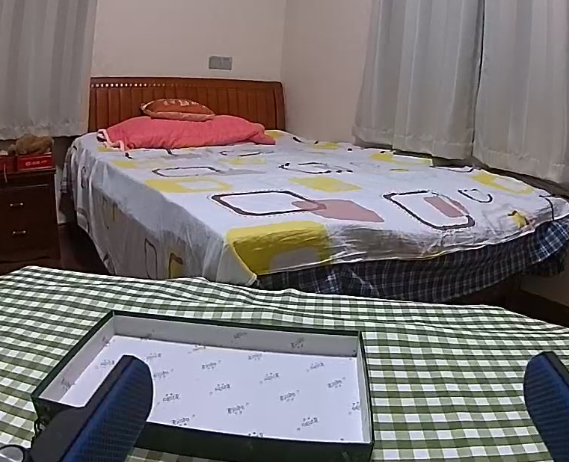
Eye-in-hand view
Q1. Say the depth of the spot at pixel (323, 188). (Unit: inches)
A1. 51.0 inches

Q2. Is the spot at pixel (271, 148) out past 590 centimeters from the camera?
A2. no

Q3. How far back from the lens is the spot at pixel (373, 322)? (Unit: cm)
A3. 63.0 centimeters

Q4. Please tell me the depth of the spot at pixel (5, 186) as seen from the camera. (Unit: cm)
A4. 202.5 centimeters

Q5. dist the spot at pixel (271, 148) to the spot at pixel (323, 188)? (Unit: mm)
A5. 1178 millimeters

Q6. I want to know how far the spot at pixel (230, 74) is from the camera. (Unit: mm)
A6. 3031 millimeters

